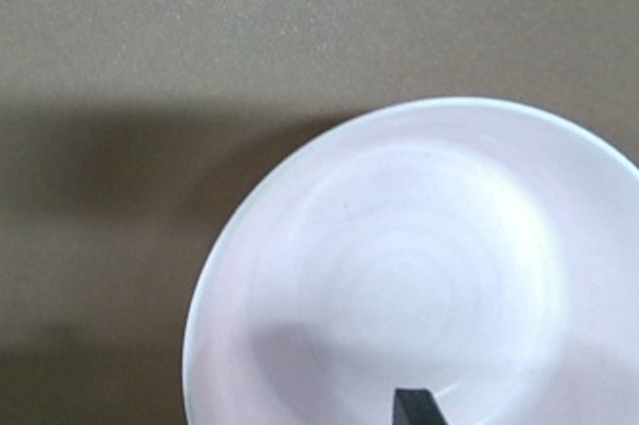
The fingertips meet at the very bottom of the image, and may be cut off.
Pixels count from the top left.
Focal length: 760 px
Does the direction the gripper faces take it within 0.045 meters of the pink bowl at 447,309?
no

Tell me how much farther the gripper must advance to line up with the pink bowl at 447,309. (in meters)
0.047 meters or so.

